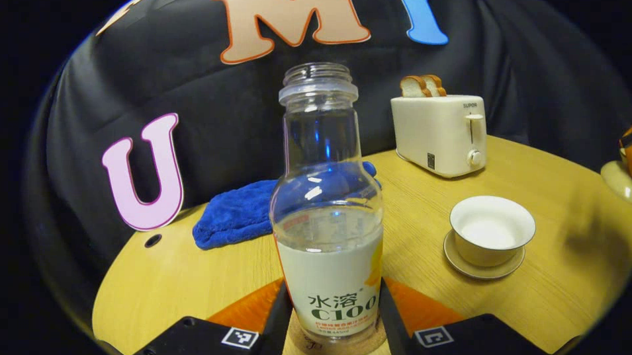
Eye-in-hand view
For the point at (294, 273) versus the point at (366, 91), closer to the camera is the point at (294, 273).
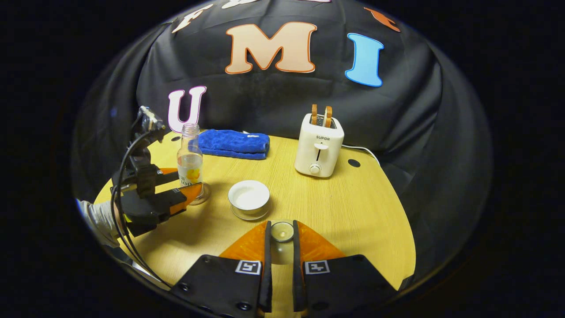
For the point at (312, 238) versus the point at (368, 143), closer to the camera is the point at (312, 238).
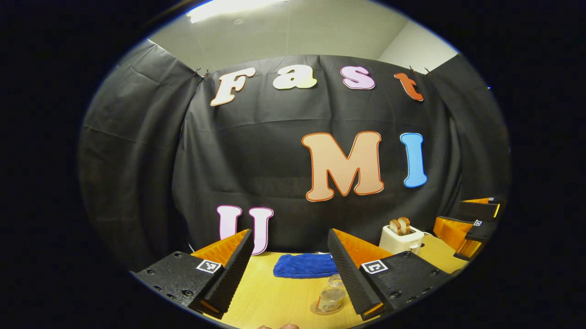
For the folded blue towel located at (305, 265) versus the white toaster located at (401, 237), closer to the camera is the white toaster.
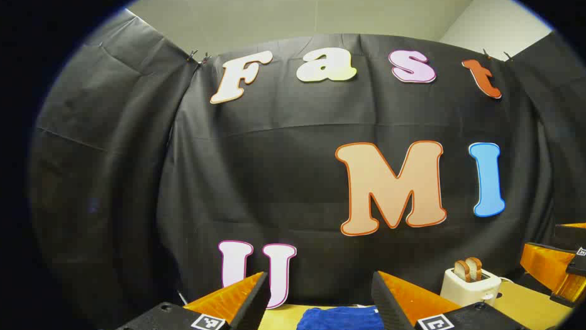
For the point at (370, 152) versus the white toaster located at (469, 284), closer to the camera is the white toaster located at (469, 284).
